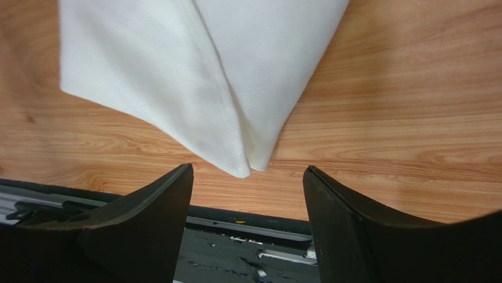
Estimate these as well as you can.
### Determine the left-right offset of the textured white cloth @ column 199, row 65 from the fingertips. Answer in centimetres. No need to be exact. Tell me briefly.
4cm to the left, roughly.

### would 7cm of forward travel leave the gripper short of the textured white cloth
yes

